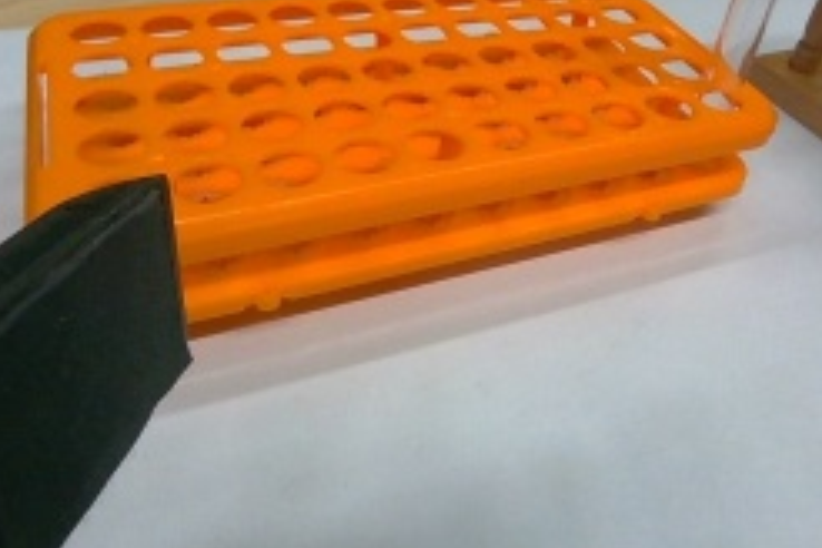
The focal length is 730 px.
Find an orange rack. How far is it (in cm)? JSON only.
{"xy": [392, 131], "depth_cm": 22.6}
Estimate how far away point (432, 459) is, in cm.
19.5
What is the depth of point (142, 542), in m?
0.169
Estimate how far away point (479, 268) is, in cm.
25.2
